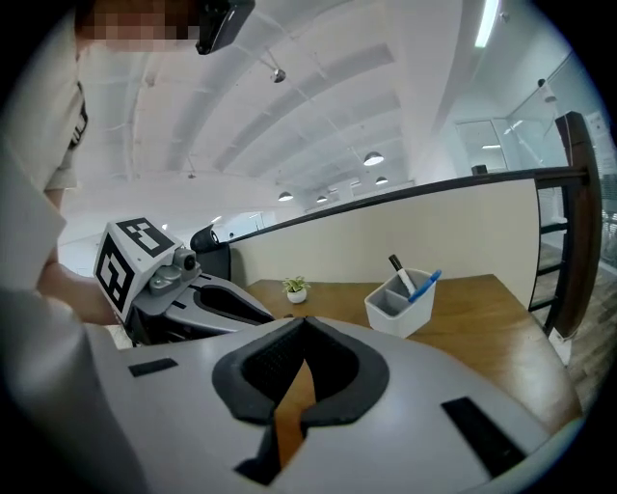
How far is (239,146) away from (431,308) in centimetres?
476.5

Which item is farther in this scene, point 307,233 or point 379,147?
point 379,147

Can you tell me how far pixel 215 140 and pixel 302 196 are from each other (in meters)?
4.100

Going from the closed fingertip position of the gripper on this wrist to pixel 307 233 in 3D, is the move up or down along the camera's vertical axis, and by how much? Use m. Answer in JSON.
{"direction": "up", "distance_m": 0.099}

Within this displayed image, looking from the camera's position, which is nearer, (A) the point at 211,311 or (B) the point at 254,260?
(A) the point at 211,311

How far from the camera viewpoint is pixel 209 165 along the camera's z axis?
3.641 metres

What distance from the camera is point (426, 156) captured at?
2.797 meters

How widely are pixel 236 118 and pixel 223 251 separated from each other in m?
3.404

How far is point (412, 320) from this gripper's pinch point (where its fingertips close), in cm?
22.8

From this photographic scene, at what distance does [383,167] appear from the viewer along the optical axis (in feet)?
16.751

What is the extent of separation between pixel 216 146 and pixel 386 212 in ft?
14.577

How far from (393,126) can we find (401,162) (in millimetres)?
1727

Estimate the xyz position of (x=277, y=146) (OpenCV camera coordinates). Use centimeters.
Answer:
(-88.3, -291.0, 377.3)

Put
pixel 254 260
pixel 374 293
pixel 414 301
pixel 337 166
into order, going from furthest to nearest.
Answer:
pixel 337 166 → pixel 254 260 → pixel 374 293 → pixel 414 301

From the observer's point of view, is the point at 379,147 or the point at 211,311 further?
the point at 379,147

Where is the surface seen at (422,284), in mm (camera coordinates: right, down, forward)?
(234, 80, 245)

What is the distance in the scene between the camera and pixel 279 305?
467 millimetres

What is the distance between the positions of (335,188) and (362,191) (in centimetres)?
121.7

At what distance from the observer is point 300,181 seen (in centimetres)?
595.9

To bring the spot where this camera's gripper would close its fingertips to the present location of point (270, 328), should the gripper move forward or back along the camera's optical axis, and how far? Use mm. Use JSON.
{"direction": "back", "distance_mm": 18}

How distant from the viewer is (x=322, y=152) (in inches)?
175.44

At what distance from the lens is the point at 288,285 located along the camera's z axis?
1.508 feet

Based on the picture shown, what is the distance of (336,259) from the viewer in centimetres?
54.7

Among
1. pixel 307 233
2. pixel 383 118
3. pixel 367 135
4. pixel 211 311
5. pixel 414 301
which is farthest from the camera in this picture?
pixel 367 135

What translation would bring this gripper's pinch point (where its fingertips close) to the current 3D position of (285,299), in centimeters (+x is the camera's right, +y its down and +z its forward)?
(-6.9, 14.4, 39.5)

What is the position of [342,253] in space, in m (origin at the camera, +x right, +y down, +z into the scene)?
(0.132, 0.031, 0.531)

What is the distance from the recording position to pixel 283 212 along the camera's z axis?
5809 mm
